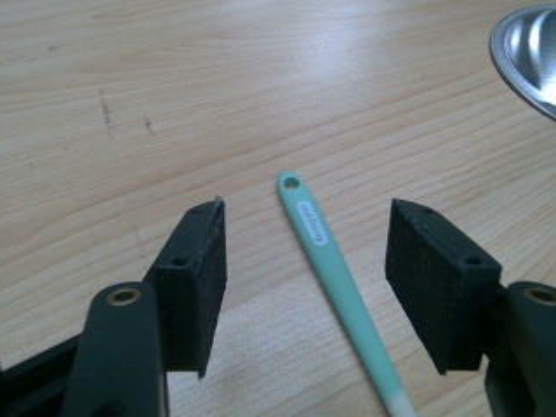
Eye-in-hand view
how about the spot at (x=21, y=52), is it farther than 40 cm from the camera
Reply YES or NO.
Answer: NO
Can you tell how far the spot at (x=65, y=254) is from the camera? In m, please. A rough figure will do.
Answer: about 0.16 m
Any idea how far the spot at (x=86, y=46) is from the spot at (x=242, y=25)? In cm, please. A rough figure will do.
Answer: about 11 cm
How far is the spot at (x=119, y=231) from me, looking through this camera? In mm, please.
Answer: about 171 mm
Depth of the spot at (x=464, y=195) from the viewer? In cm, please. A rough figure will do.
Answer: about 19 cm
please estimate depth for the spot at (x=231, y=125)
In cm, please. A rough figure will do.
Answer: about 21 cm
